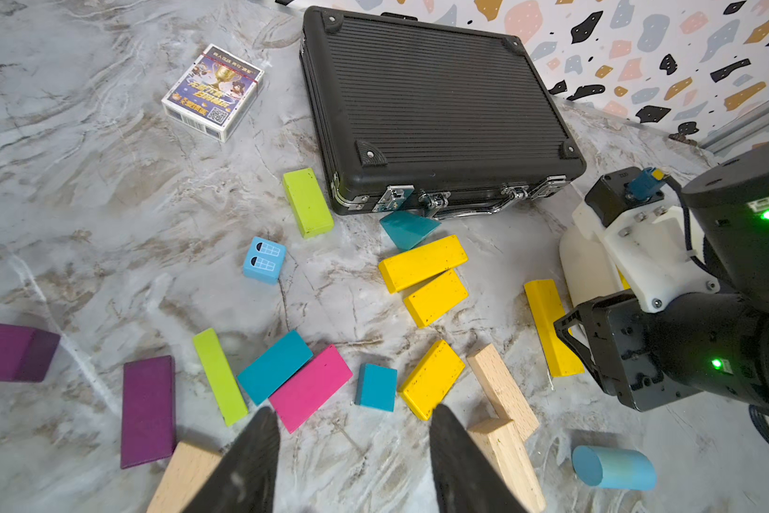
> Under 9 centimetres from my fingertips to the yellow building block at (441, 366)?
no
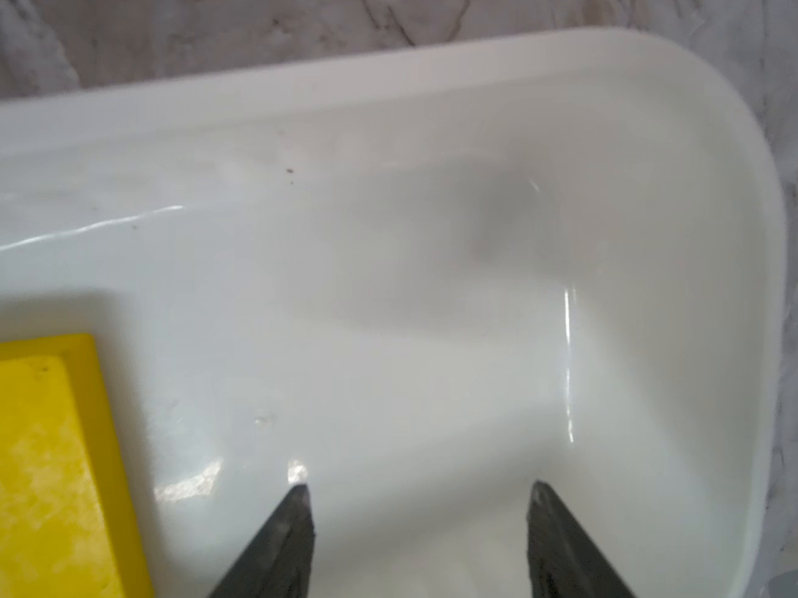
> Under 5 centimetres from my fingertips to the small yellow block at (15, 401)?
no
